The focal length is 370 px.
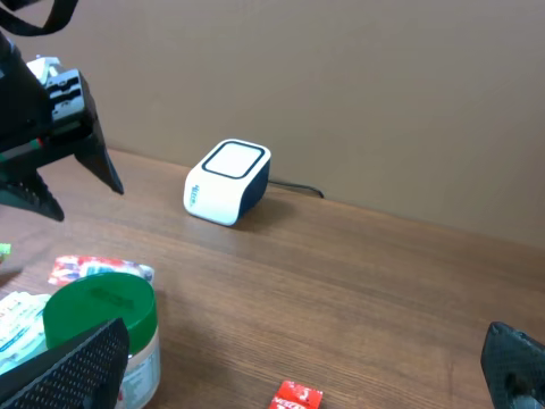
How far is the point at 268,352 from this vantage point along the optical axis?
331 millimetres

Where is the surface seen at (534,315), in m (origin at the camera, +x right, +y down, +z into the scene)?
(0.310, 0.131, 0.407)

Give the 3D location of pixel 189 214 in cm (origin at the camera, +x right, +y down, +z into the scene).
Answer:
(-11.9, 1.4, 55.0)

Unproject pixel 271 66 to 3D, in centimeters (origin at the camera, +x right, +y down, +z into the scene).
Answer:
(0.1, -22.1, 59.2)

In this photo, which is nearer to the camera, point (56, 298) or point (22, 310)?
point (56, 298)

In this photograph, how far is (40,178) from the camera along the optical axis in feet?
1.076

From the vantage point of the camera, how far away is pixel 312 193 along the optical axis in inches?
25.98

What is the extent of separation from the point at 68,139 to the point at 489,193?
0.563 m

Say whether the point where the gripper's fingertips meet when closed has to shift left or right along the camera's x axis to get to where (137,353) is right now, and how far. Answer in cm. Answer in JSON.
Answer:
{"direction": "left", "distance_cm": 9.5}

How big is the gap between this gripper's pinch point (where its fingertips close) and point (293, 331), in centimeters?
27.6

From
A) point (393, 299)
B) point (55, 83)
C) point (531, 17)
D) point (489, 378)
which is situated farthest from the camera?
point (531, 17)

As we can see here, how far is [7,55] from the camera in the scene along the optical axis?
0.770ft

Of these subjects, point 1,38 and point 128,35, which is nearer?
point 1,38

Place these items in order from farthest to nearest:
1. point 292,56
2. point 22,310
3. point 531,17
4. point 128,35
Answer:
1. point 128,35
2. point 292,56
3. point 531,17
4. point 22,310

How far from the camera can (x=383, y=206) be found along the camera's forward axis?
0.623m

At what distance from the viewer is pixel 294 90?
1.951 feet

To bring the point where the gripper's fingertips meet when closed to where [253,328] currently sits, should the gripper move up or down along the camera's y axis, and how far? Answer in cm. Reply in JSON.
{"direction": "down", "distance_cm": 8.4}

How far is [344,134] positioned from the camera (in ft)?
1.955

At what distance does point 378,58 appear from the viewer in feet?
1.741

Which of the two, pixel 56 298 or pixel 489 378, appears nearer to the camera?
pixel 489 378

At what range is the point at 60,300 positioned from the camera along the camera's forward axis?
0.250 m

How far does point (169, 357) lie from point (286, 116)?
0.422 meters

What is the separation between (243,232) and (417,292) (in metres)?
0.240

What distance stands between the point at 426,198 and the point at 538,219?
17.5 centimetres

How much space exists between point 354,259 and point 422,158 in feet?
0.700

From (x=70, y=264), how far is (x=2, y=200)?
0.525 ft

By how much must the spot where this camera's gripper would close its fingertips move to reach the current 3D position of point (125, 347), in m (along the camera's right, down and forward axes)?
(-0.046, 0.002, 0.004)
